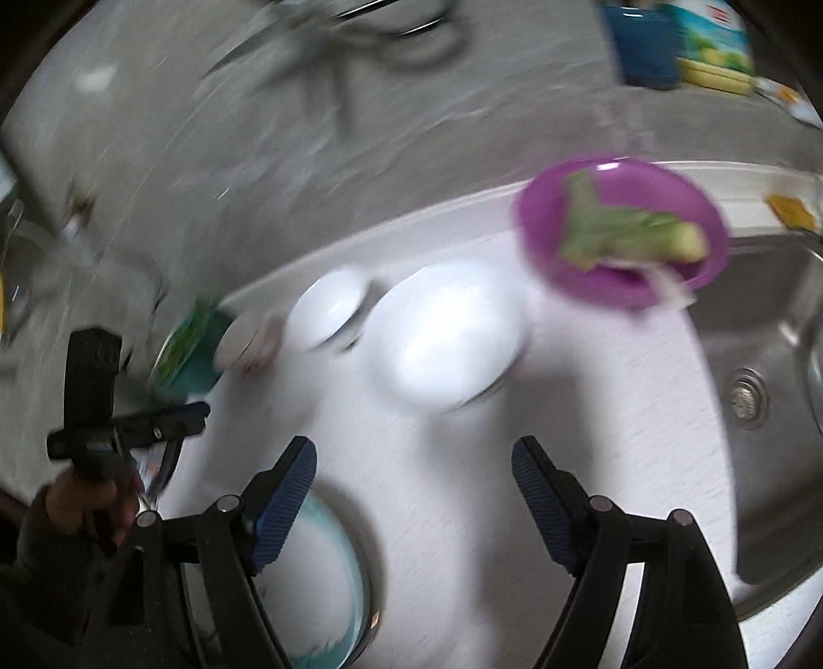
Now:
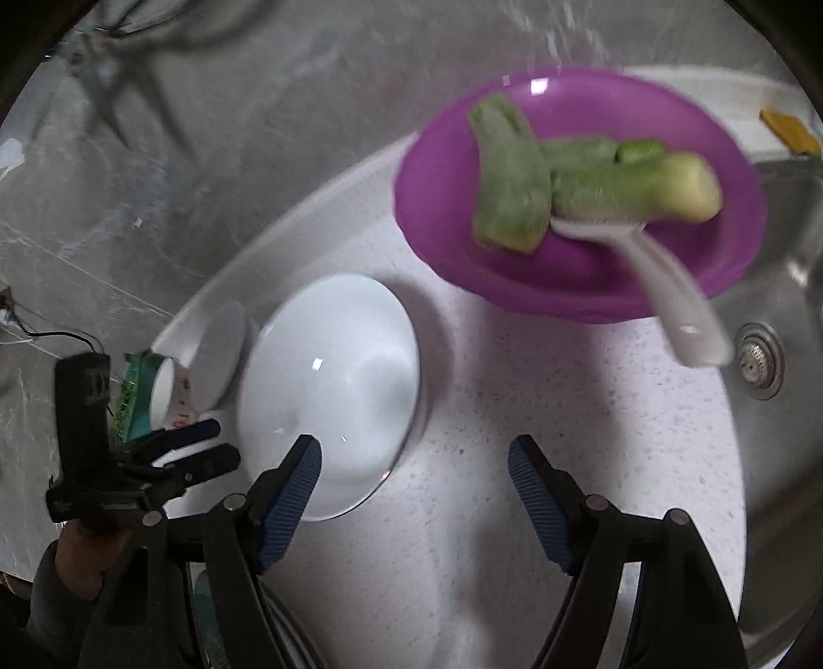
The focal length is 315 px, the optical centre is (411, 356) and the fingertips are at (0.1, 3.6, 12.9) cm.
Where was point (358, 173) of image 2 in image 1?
[472, 199]
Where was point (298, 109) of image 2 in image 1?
[443, 141]
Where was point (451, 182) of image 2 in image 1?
[546, 220]
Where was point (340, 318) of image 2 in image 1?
[460, 290]
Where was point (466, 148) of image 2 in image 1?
[556, 199]
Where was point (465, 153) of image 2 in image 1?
[555, 202]
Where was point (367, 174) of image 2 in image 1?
[479, 201]
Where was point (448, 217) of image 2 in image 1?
[540, 240]
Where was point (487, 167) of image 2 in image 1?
[568, 215]
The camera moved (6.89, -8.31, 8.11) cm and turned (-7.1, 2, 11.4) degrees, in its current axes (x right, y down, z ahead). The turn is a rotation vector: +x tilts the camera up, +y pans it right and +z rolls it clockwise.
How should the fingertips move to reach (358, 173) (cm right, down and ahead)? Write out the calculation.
Match in image 1: (472, 199)
Lens distortion: too large to triangulate
Estimated depth ≈ 25.5 cm
Right of the camera ≈ -5.0 cm
Down from the camera ≈ -17.1 cm
Offset = (right, down, depth) - fingertips = (-5.0, -17.1, 25.5) - (0.1, 3.6, 12.9) = (-5.1, -20.7, 12.6) cm
Between the fingers? no
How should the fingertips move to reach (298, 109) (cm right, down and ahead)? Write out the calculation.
Match in image 1: (443, 141)
Lens distortion: too large to triangulate
Estimated depth ≈ 19.1 cm
Right of the camera ≈ -9.6 cm
Down from the camera ≈ -20.8 cm
Offset = (right, down, depth) - fingertips = (-9.6, -20.8, 19.1) - (0.1, 3.6, 12.9) = (-9.7, -24.4, 6.2) cm
Between the fingers? no
